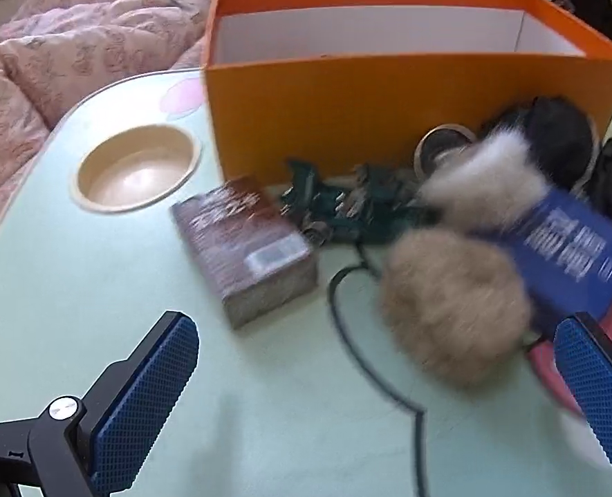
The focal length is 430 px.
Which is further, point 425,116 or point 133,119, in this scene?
point 133,119

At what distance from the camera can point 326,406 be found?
137 millimetres

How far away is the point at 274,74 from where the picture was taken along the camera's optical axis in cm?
16.3

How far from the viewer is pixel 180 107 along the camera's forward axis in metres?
0.268

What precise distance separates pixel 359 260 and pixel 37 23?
2.626 ft

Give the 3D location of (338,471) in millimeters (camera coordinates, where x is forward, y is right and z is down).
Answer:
(122, 8, 71)

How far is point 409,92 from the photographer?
0.580 ft

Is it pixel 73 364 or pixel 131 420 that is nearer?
pixel 131 420

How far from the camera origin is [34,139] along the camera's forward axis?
1.288 feet

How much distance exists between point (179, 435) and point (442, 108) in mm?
178

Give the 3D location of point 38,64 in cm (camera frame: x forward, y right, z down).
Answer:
(40.8, -33.6, -20.4)

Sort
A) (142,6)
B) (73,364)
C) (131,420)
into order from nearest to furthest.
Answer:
(131,420), (73,364), (142,6)

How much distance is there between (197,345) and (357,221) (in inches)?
3.40

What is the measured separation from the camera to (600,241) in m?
0.149

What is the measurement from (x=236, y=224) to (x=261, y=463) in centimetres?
8.9

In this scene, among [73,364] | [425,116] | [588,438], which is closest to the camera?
[588,438]

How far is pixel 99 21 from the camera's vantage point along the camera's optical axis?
1.851ft

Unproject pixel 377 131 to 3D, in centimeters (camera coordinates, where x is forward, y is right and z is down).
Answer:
(19.3, 3.3, -5.5)

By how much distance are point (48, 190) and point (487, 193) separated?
0.230m

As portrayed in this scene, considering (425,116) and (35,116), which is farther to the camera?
(35,116)

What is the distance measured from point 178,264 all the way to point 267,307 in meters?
0.048

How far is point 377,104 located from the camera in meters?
0.180

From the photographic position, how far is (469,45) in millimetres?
284
